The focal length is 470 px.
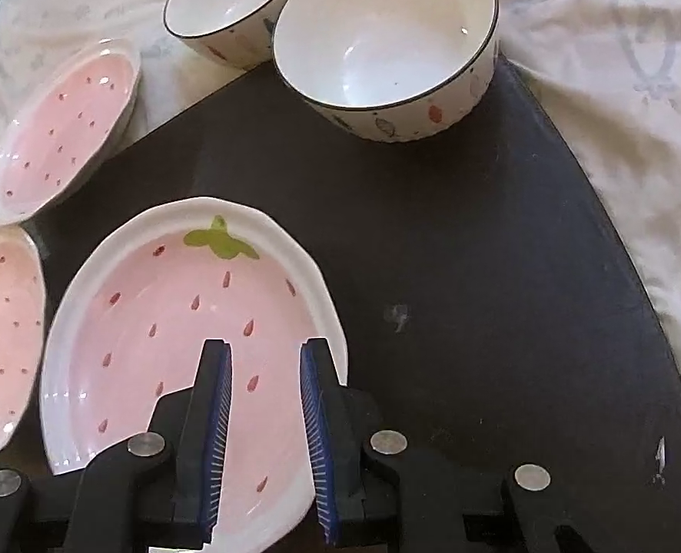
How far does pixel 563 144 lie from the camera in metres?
0.210

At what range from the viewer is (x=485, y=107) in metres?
0.230

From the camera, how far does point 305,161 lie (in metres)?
0.263

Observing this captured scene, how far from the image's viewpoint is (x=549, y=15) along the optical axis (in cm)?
21.6

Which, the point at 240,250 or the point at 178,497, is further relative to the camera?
the point at 240,250

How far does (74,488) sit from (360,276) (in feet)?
0.583

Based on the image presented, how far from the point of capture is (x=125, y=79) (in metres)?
0.355

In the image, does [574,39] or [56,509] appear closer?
[56,509]

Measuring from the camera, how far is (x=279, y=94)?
28.4 cm

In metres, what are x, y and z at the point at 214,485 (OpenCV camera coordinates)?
(-0.021, 0.037, 0.076)

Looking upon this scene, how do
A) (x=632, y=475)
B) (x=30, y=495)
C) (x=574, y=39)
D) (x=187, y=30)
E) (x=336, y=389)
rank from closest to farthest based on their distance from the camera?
(x=30, y=495)
(x=336, y=389)
(x=632, y=475)
(x=574, y=39)
(x=187, y=30)

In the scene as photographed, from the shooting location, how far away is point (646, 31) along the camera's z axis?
7.27 inches

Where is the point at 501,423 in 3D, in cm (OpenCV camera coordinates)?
(7.1, 6.4, 19.2)

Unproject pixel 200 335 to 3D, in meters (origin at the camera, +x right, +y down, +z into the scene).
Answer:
(-0.076, 0.033, 0.252)

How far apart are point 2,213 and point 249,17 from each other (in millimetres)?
267

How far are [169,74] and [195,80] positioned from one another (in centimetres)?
3.3

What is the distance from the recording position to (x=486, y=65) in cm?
18.4

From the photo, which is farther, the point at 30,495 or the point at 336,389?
the point at 336,389

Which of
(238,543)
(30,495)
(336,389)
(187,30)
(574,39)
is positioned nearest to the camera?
(30,495)

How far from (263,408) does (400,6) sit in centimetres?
22.5

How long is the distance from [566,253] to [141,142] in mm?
293

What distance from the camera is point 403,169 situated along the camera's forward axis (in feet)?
0.783

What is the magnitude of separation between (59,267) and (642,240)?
1.242 feet
